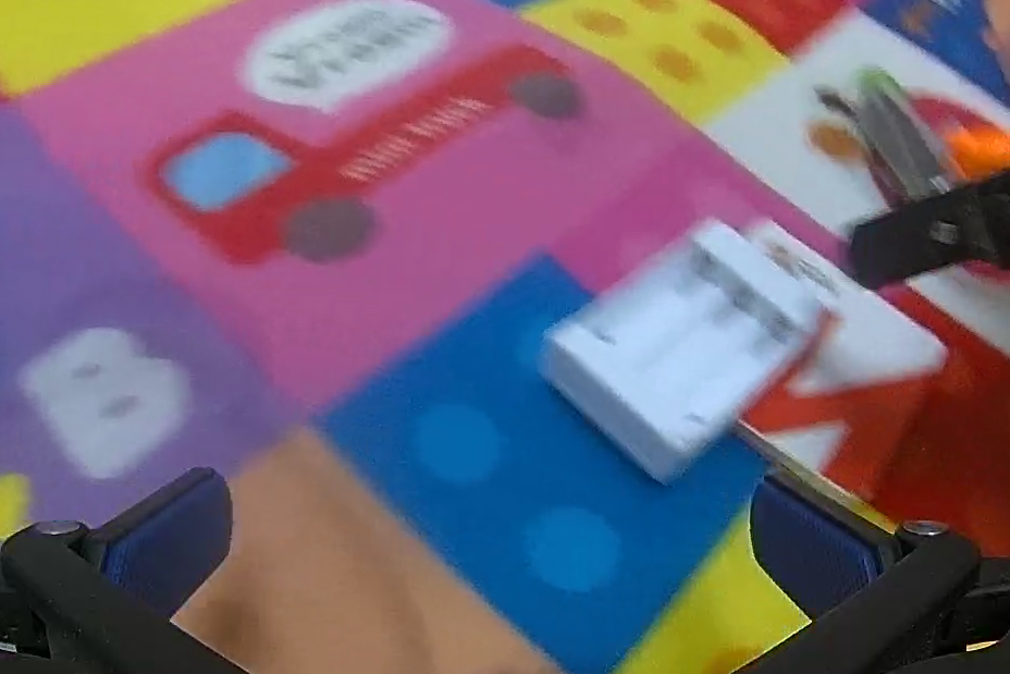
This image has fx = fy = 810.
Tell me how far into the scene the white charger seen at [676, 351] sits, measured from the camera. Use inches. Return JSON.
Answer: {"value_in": 8.9}
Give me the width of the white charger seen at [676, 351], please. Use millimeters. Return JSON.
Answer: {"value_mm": 52}
